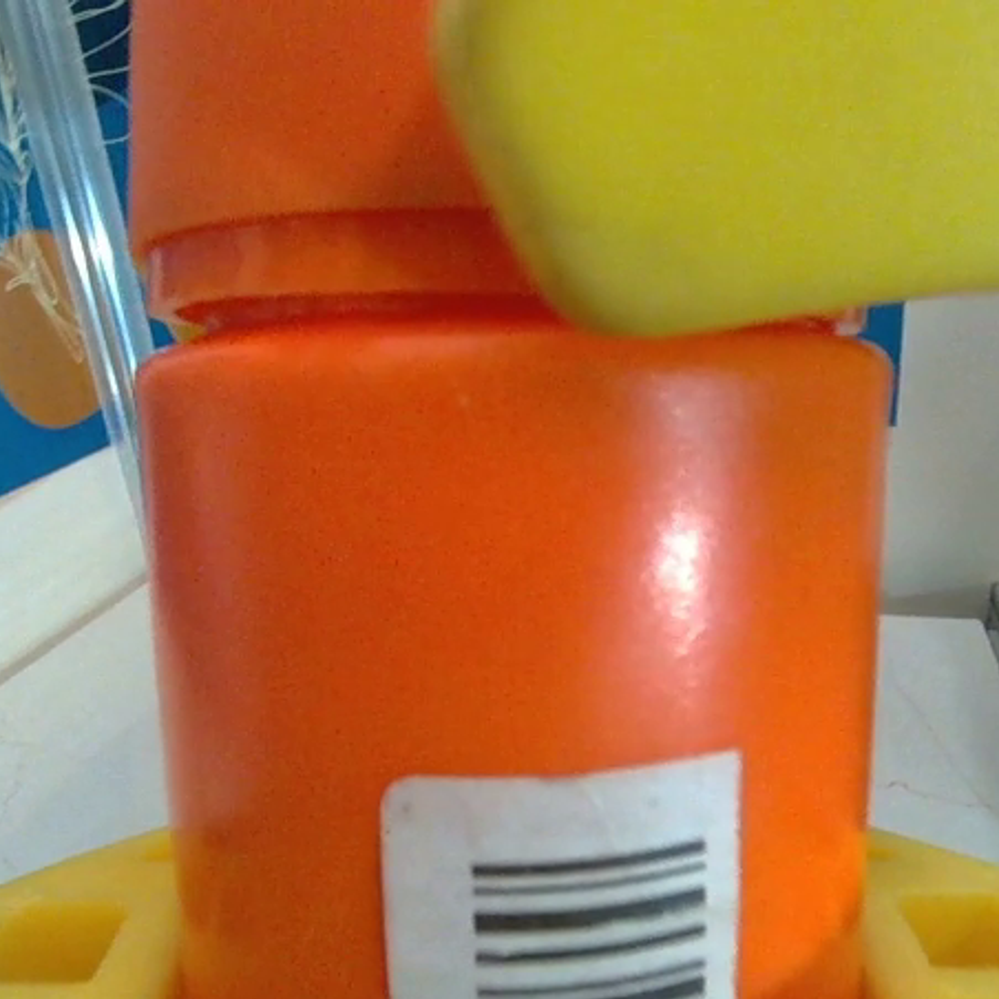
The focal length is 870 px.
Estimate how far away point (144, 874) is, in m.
0.073
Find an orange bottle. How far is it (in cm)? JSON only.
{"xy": [516, 584], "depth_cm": 5.0}
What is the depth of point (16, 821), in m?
0.505
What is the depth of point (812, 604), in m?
0.056
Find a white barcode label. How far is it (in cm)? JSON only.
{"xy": [564, 911], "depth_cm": 5.2}
